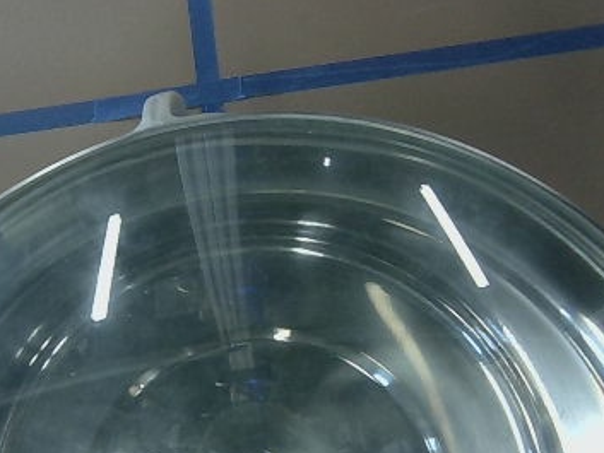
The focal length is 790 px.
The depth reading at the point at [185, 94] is thirty-four centimetres.
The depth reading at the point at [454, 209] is twenty-one centimetres.
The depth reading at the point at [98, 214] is twenty-one centimetres.
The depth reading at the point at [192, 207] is twenty-two centimetres.
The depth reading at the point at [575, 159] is thirty-four centimetres.
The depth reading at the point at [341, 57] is thirty-four centimetres.
